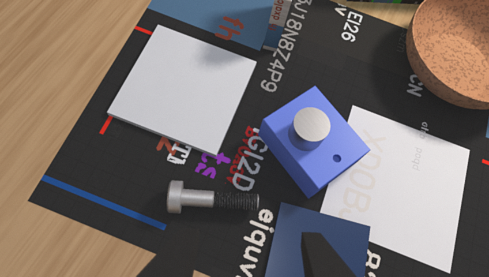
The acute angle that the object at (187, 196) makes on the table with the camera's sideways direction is 3 degrees.
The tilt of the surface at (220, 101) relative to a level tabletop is 0 degrees.
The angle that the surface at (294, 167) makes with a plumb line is 0 degrees.
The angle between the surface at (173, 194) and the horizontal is 7 degrees.
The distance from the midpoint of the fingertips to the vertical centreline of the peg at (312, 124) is 4.4 inches.
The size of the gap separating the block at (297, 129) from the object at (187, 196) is 1.3 inches.
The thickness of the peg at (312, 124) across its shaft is 1.0 inches.
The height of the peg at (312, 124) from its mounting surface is 0.8 inches.
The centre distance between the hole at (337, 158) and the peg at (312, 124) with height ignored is 1.1 inches.
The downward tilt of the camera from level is 67 degrees.
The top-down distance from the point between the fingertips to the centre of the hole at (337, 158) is 4.4 inches.
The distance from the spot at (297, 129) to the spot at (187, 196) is 3.5 inches.
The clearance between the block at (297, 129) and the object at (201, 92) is 0.9 inches.
